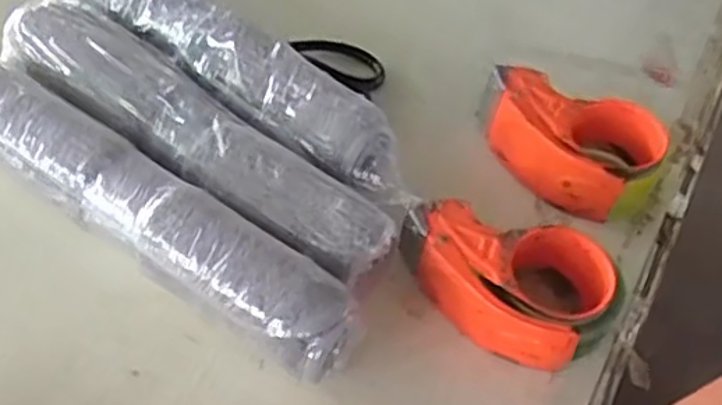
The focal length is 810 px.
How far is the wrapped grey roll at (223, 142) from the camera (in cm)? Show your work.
Opposite edges: (15, 11), (381, 258)
Physical size ≈ 36.2 cm
Apparent size = √((381 - 15)² + (258 - 11)²) = 442 px
Depth = focal length · physical size / apparent size = 810 · 36.2 / 442 = 66.3 cm
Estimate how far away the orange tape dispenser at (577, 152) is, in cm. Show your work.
Opposite edges: (483, 119), (661, 178)
Physical size ≈ 16.0 cm
Apparent size = √((661 - 483)² + (178 - 119)²) = 188 px
Depth = focal length · physical size / apparent size = 810 · 16.0 / 188 = 68.9 cm
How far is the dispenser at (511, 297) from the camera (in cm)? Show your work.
Opposite edges: (400, 250), (620, 305)
Physical size ≈ 16.8 cm
Apparent size = √((620 - 400)² + (305 - 250)²) = 227 px
Depth = focal length · physical size / apparent size = 810 · 16.8 / 227 = 59.9 cm
